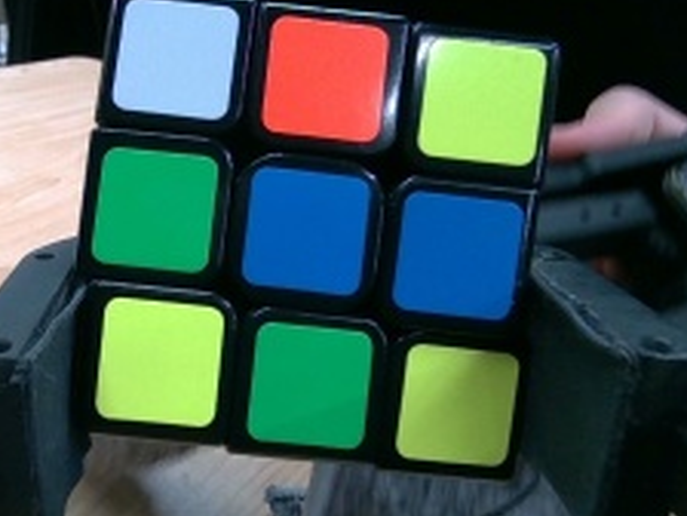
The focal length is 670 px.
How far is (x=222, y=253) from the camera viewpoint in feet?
0.276

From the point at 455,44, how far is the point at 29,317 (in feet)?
0.203

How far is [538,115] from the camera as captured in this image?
0.089 m

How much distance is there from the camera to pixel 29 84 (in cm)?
53.3

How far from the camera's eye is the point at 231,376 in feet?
0.270

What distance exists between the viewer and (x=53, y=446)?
73 mm

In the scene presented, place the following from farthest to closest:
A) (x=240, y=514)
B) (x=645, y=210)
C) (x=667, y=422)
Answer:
(x=240, y=514)
(x=645, y=210)
(x=667, y=422)

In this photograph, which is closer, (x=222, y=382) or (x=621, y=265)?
(x=222, y=382)

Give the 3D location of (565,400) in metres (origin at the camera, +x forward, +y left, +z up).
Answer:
(0.080, -0.024, -0.016)

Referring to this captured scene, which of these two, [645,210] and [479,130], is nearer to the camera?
[479,130]

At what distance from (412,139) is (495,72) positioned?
13 millimetres

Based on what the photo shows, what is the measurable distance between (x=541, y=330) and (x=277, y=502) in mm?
172

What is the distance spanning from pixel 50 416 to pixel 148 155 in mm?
34

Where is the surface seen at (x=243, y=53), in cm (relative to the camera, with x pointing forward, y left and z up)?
(8.4, 1.3, 2.6)

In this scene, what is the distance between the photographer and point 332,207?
85 millimetres

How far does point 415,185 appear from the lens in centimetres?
8.7

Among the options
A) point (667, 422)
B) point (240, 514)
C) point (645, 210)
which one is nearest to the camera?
point (667, 422)

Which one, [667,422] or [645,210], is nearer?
[667,422]

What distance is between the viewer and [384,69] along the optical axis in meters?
0.086

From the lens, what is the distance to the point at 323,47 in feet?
0.278

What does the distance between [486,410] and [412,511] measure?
0.284 ft

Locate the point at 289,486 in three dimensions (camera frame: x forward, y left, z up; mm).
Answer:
(243, 20, -84)
